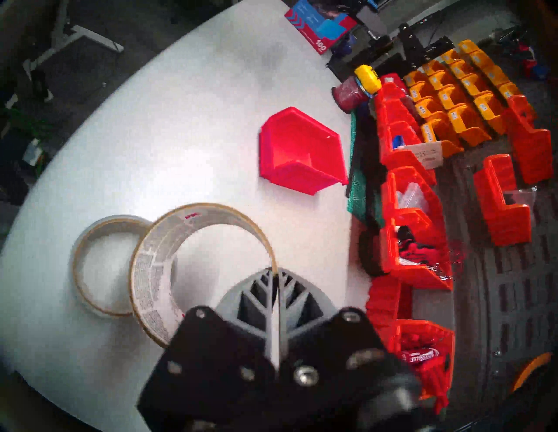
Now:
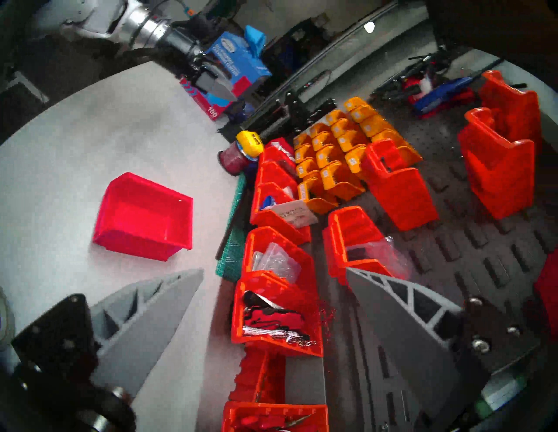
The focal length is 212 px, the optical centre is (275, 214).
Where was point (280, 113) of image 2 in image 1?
[390, 47]
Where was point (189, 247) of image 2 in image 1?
[344, 183]
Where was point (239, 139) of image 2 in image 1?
[358, 74]
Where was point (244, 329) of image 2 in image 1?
[399, 260]
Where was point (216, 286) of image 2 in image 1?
[348, 221]
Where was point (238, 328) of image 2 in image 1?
[396, 258]
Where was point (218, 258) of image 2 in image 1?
[347, 195]
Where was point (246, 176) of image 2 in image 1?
[355, 114]
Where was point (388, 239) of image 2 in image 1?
[534, 188]
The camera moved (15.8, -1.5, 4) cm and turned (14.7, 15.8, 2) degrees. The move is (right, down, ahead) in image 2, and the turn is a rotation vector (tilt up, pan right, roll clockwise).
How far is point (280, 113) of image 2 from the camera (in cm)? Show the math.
In image 1: (390, 47)
Lens distortion: too large to triangulate
Estimated depth ≈ 82.6 cm
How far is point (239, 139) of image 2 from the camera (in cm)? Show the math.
In image 1: (358, 74)
Lens distortion: too large to triangulate
Estimated depth ≈ 62.5 cm
